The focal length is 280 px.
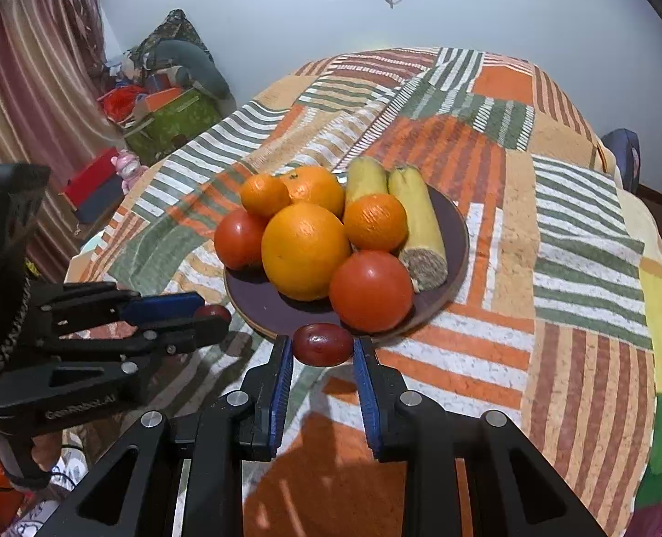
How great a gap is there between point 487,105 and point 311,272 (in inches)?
15.61

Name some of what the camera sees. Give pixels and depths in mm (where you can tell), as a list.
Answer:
- dark plate [459, 228]: 195 mm
- striped patchwork cloth [581, 257]

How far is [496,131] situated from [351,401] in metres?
0.387

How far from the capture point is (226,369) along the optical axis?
174mm

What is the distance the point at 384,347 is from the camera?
160 millimetres

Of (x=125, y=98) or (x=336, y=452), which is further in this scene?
(x=125, y=98)

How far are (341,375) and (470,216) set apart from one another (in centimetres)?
16.4

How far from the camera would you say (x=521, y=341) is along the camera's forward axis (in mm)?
142

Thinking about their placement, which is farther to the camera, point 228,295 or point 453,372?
point 228,295

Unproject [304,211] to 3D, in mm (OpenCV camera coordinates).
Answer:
(-16, -35, 173)

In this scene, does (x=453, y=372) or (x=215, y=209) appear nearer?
(x=453, y=372)

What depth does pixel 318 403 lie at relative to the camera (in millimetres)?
148

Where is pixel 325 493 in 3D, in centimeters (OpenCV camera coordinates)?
(-0.2, 10.9, 10.6)

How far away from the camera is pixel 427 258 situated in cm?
16.2

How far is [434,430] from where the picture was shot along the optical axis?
0.063 meters

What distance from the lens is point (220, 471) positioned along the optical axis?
0.159 ft

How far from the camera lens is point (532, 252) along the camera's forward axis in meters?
0.179

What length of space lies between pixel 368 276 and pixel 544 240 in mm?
155
